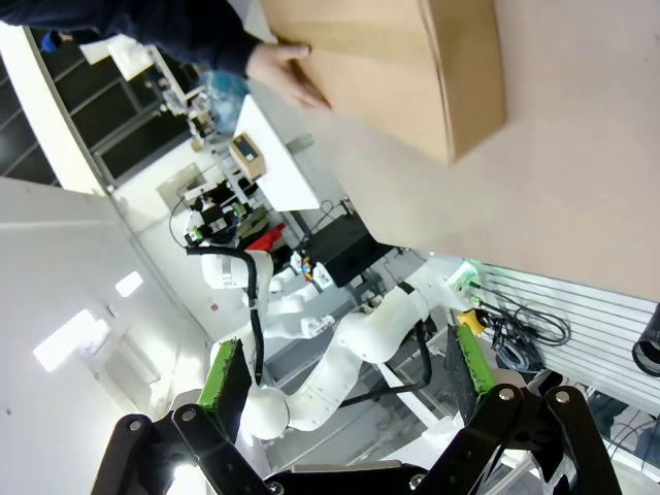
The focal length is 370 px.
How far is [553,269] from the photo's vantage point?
0.462m

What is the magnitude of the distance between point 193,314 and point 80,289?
208.7cm

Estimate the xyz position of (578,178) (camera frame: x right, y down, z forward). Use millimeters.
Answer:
(264, -82, 342)

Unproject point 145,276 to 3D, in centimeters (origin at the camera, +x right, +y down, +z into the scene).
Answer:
(-198.5, 23.5, 357.9)

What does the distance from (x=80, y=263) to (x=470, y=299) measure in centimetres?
274.5

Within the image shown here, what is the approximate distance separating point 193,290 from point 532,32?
4.398 metres

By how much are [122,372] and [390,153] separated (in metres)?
2.422

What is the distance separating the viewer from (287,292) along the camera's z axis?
2.952 metres

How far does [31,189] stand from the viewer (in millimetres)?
2110

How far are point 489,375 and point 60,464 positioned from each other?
1916mm

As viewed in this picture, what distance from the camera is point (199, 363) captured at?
3689 mm

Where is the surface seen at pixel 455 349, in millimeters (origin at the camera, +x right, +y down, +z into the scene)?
(41, 32, 121)

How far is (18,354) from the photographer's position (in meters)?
1.312

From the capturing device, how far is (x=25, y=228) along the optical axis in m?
1.847

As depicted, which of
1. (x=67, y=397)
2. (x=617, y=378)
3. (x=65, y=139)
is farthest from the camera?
(x=65, y=139)

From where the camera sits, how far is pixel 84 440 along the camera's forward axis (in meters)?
1.440

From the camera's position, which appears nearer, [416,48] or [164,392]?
[416,48]

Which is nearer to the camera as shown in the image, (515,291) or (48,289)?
(515,291)

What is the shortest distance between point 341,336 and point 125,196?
3675 millimetres

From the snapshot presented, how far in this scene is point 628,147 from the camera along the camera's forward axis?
0.860 feet

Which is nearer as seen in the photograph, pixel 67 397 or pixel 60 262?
pixel 67 397

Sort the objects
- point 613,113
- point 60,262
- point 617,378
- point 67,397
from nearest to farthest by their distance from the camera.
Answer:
1. point 613,113
2. point 617,378
3. point 67,397
4. point 60,262

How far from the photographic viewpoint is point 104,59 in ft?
10.027
